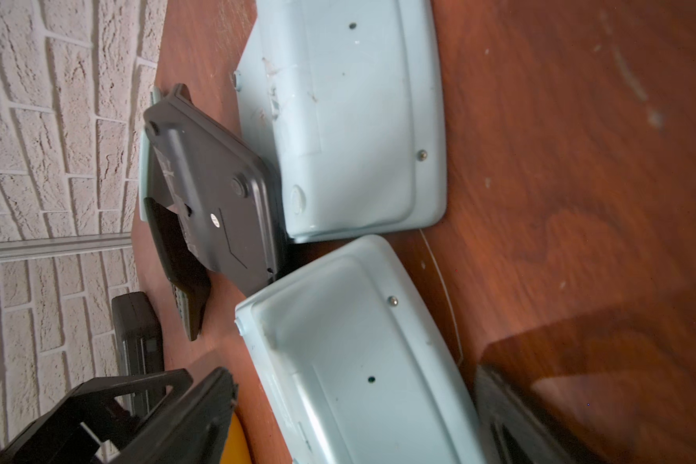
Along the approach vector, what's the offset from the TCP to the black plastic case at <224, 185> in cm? 6.6 centimeters.
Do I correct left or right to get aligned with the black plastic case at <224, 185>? Left.
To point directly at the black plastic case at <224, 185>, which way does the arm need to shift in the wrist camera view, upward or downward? Up.
